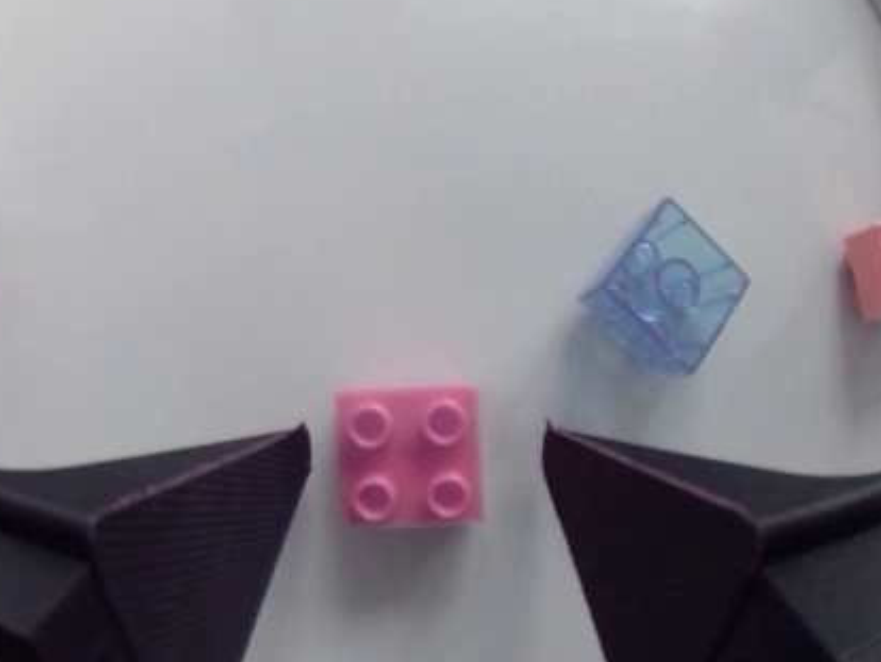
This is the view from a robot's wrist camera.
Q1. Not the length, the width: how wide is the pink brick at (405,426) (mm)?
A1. 30

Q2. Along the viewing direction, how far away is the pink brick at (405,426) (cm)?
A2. 10.2

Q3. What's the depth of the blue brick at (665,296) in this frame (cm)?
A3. 10.4

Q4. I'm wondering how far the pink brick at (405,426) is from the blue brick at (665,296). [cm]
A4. 6.7

